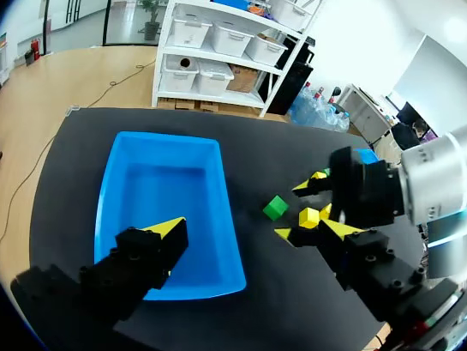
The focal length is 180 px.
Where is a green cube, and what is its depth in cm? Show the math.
Position in the image: (276, 207)
Opposite edges: (268, 216), (283, 201)
Span in pixels = √((283 - 268)² + (216 - 201)²) = 21 px
True span ≈ 3.9 cm
Depth = focal length · true span / span in pixels = 180 · 3.9 / 21 = 33.4 cm
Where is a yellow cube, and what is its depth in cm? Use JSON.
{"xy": [308, 217], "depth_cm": 31.5}
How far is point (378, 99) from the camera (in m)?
2.424
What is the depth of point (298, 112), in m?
1.948
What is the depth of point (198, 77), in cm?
140.4
